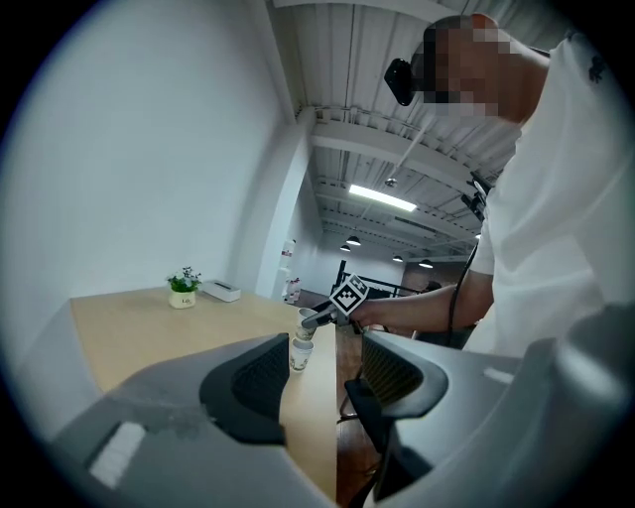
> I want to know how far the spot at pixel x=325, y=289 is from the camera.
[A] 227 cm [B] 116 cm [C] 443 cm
C
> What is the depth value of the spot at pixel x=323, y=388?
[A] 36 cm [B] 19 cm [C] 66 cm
A
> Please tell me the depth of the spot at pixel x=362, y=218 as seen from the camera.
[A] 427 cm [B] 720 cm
A
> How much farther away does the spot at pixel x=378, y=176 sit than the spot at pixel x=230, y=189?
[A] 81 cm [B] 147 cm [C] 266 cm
B
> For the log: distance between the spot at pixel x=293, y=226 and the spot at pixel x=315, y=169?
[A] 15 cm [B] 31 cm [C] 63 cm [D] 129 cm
D
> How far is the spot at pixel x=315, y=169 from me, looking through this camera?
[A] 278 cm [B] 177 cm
A
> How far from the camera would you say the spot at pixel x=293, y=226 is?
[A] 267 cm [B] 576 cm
A
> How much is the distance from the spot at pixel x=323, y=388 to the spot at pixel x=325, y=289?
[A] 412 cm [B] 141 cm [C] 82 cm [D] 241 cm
A
